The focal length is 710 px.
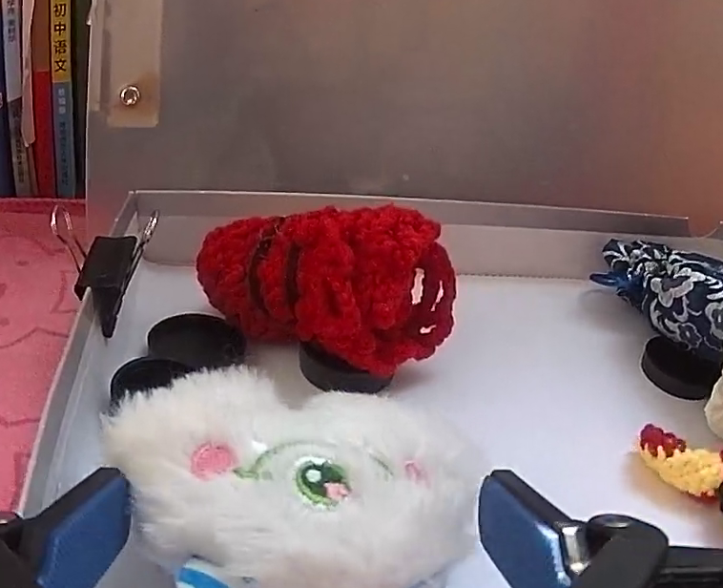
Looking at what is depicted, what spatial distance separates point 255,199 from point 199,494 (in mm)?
159

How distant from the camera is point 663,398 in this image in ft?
0.823

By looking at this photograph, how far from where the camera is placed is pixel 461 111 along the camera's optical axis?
308 millimetres

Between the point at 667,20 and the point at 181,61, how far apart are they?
0.747 feet

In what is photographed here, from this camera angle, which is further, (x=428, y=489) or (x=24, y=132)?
(x=24, y=132)

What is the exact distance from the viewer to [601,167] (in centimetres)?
32.2

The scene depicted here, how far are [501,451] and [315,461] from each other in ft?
0.290

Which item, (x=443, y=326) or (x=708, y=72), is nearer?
(x=443, y=326)

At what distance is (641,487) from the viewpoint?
212mm

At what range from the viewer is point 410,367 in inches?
9.79

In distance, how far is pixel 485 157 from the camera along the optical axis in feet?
1.031

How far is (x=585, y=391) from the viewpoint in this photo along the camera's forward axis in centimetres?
24.9

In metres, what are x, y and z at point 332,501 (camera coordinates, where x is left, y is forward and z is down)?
(0.006, 0.145, 0.043)

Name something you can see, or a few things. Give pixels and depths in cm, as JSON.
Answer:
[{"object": "red crochet ball", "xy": [324, 289], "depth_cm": 21.4}, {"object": "blue patterned pouch", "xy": [687, 289], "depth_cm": 24.6}, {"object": "binder clip", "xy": [110, 276], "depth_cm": 21.7}, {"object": "white fluffy plush", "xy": [298, 460], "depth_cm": 15.2}, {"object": "silver box", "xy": [547, 364], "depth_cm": 26.0}]

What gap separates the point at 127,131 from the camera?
0.279 metres

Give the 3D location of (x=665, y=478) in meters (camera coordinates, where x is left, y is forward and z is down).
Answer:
(-0.097, 0.207, 0.057)

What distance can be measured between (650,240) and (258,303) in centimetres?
19.0

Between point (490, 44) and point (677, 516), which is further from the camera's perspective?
point (490, 44)
